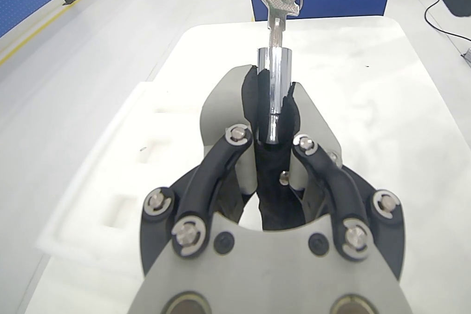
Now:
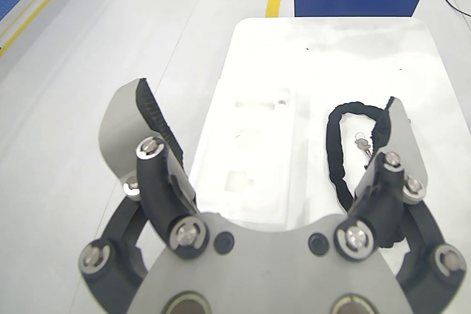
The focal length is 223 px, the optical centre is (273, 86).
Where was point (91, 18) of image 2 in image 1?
[71, 50]
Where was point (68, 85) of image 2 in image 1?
[33, 116]
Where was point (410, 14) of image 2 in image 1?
[381, 13]
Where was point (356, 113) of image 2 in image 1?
hidden
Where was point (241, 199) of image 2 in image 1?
[120, 239]
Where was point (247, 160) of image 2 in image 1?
[146, 182]
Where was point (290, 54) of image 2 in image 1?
[237, 56]
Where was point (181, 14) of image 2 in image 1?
[160, 44]
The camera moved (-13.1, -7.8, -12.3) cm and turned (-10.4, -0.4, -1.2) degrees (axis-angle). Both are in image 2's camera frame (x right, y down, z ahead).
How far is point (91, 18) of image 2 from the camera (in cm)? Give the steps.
Same point in image 1: (71, 50)
Lens distortion: too large to triangulate
Depth ≈ 191.6 cm
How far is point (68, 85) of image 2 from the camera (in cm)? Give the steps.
Same point in image 1: (33, 116)
Lens distortion: too large to triangulate
Depth ≈ 149.6 cm
